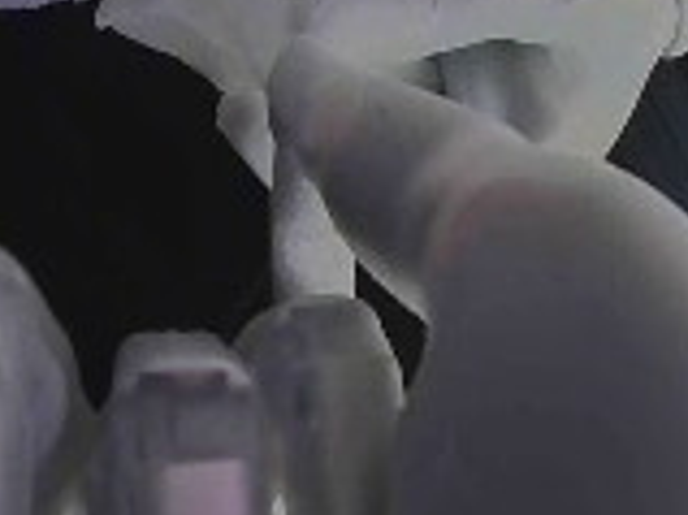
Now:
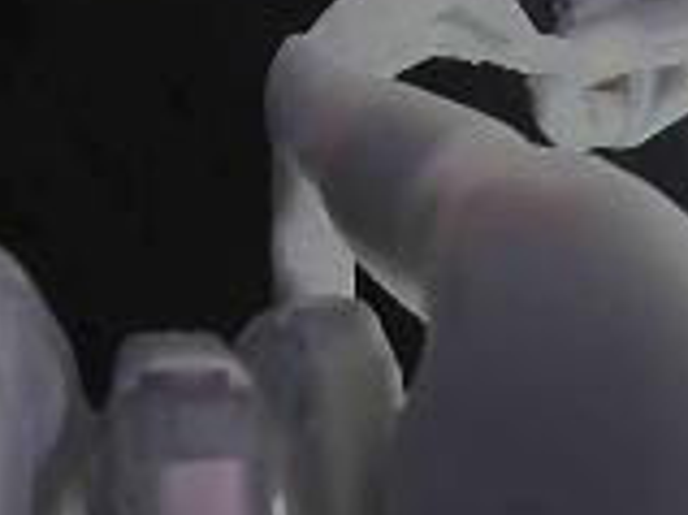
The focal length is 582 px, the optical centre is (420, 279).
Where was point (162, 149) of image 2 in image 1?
[87, 209]
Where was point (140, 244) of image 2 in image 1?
[70, 307]
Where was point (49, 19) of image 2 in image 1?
out of view
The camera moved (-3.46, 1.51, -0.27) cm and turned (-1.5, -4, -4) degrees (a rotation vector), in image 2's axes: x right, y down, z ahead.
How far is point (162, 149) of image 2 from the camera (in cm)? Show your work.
Same point in image 1: (87, 209)
Lens distortion: too large to triangulate
Depth ≈ 63.6 cm
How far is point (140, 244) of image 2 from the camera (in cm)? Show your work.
Same point in image 1: (70, 307)
Lens distortion: too large to triangulate
Depth ≈ 60.6 cm
